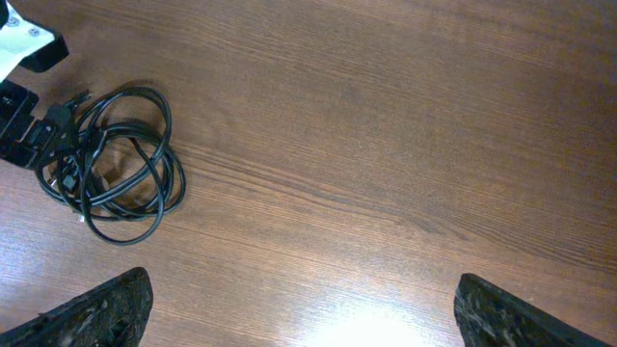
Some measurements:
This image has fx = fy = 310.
### Can you see whether pixel (63, 138) or pixel (94, 253) is farther from the camera?
pixel (94, 253)

### What is the depth value of pixel (370, 281)? I need it in centimetres. Number only.
40.3

### What is the depth value of pixel (489, 187)? I need it in centimetres. Number only.
43.3

### Check whether the distance from the camera to pixel (100, 58) is below 80 centimeters. Write 1 for yes and 0 for no.
1

### What's the distance to pixel (126, 130) from the camera position? I need it in centimetres. Number only.
38.6

### Give me the depth of pixel (182, 179). I need it in centimetres. Number only.
38.9

